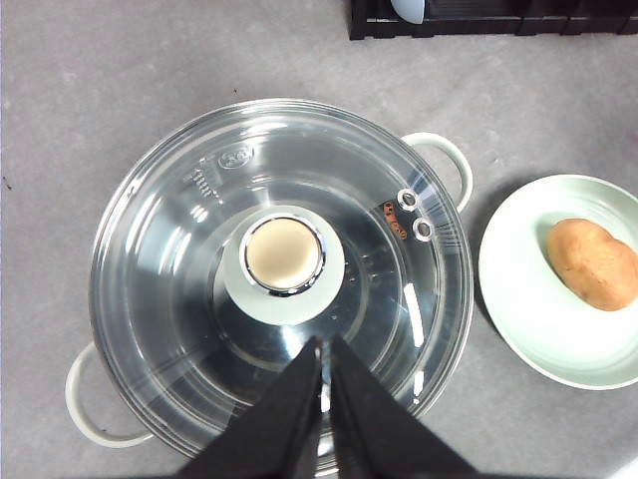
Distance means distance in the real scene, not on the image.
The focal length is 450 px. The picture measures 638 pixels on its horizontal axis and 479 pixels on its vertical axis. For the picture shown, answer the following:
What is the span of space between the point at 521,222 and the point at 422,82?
0.18 meters

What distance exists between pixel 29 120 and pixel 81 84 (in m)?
0.06

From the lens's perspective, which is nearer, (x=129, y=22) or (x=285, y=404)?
(x=285, y=404)

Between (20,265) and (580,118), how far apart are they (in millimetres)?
592

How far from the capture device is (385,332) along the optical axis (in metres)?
0.38

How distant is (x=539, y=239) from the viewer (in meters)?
0.47

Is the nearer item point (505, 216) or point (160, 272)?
point (160, 272)

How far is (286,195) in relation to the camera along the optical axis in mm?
390

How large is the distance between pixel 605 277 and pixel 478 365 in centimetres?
13.6

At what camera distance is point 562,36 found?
528 mm

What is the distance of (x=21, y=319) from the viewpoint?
1.352 feet

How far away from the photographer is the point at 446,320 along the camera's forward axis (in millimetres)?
301

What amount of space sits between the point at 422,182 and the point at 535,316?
0.22 meters

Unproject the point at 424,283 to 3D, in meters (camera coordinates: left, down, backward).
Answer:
(-0.070, 0.034, -0.344)

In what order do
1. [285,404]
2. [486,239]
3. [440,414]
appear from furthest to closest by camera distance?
[486,239] → [440,414] → [285,404]

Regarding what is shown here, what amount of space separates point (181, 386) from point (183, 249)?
10.5 centimetres

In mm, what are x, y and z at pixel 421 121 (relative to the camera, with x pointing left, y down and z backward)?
(-96, -126, -487)

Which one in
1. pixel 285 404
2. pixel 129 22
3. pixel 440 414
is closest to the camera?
pixel 285 404

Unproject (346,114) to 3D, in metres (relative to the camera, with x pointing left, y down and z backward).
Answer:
(-0.010, -0.083, -0.303)

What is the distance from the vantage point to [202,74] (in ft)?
1.58

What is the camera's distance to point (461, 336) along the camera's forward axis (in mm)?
290

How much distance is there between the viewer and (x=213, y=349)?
0.36 metres

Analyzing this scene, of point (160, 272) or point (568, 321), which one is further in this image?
point (568, 321)
